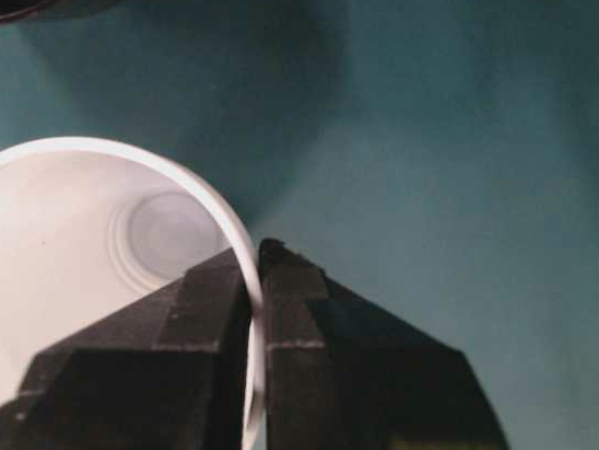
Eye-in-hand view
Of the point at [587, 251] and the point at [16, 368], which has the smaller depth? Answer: The point at [16, 368].
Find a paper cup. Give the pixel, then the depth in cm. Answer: [54, 286], 15.7 cm
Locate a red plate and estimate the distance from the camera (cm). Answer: I don't see any red plate in this image.
